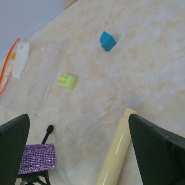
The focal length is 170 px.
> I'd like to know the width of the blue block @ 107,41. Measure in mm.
39
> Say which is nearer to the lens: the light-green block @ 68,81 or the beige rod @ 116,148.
beige rod
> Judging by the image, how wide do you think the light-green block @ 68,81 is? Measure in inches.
1.3
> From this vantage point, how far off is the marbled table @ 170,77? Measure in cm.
32.6
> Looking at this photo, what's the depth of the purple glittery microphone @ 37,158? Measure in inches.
8.9
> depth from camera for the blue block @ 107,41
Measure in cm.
40.4
